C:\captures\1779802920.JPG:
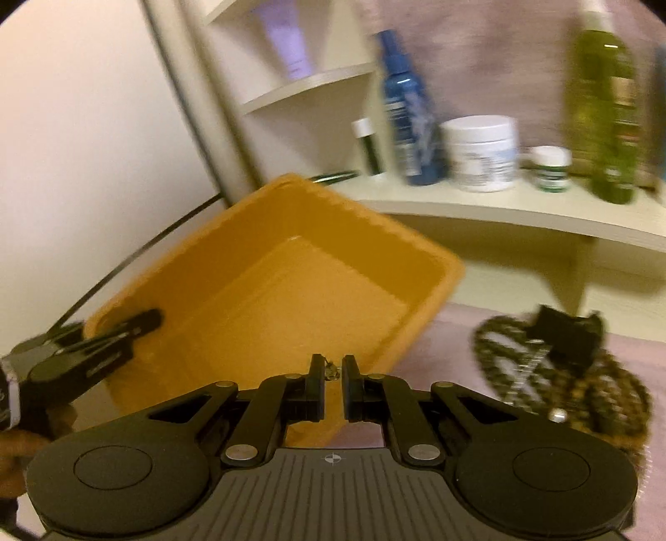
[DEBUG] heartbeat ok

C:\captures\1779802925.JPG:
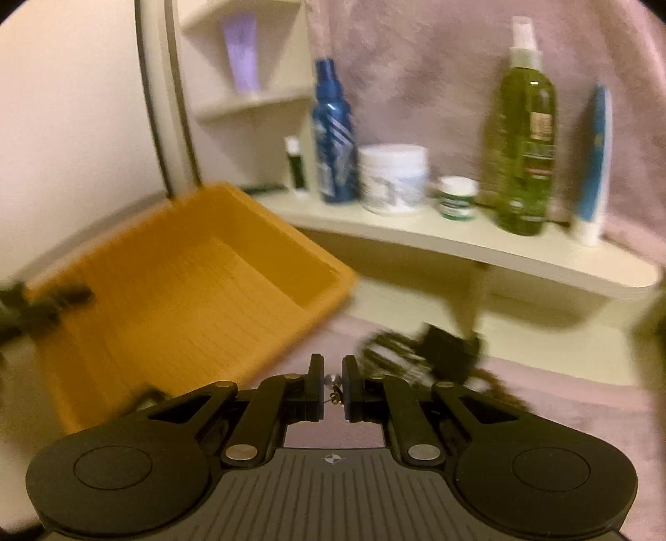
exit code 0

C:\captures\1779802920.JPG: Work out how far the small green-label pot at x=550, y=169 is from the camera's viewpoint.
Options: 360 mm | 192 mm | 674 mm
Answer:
192 mm
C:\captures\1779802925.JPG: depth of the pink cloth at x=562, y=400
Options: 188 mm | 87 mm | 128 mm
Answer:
188 mm
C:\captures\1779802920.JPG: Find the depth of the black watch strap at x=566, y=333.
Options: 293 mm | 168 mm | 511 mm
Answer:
168 mm
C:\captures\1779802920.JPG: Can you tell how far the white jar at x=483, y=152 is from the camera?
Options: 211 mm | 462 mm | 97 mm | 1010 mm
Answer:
211 mm
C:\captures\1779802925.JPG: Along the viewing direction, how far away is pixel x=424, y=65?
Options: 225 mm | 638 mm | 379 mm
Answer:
225 mm
